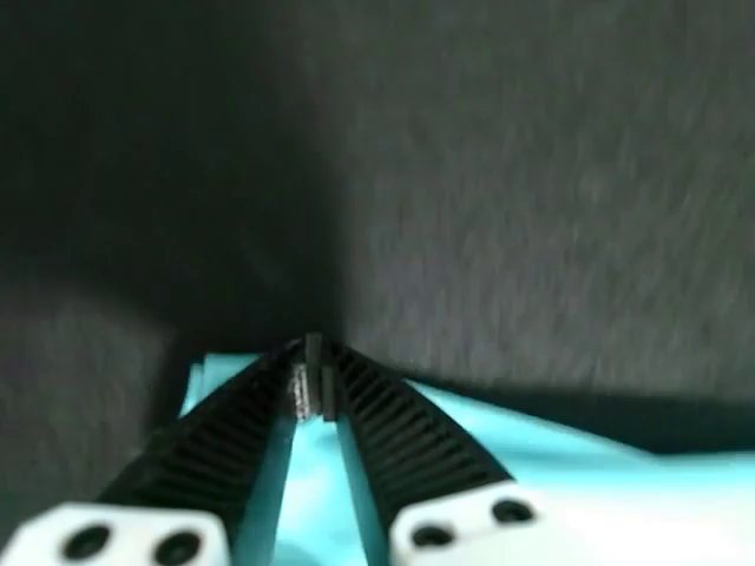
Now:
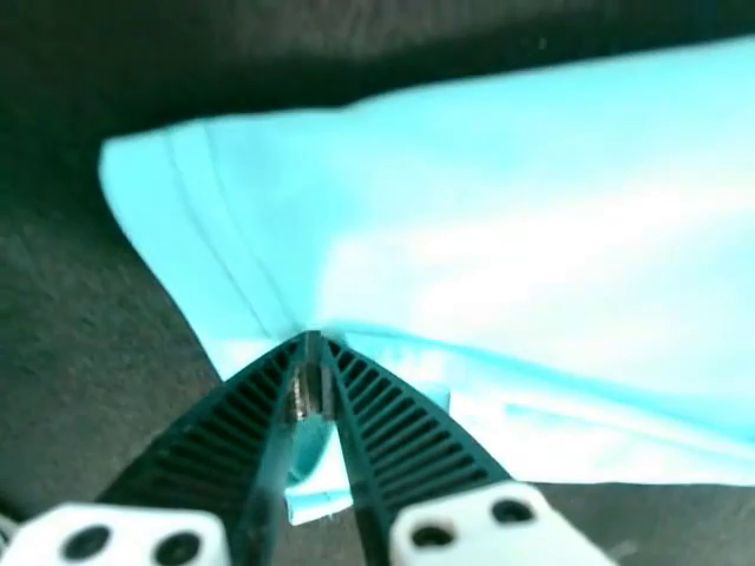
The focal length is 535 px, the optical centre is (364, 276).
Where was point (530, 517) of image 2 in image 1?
on the gripper
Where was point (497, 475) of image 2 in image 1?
on the gripper
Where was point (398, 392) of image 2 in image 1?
on the gripper
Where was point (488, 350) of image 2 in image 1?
out of view
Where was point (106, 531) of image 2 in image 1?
on the gripper
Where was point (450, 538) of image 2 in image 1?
on the gripper
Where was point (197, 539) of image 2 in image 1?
on the gripper
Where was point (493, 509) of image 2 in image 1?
on the gripper
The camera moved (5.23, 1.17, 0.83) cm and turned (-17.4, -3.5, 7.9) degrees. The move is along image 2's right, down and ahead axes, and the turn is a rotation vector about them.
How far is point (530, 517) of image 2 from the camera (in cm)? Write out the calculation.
Same point in image 1: it moves with the camera, so can't triangulate
Estimated depth ≈ 7.7 cm
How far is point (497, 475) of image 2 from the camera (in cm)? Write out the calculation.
Same point in image 1: it moves with the camera, so can't triangulate
Estimated depth ≈ 8.4 cm
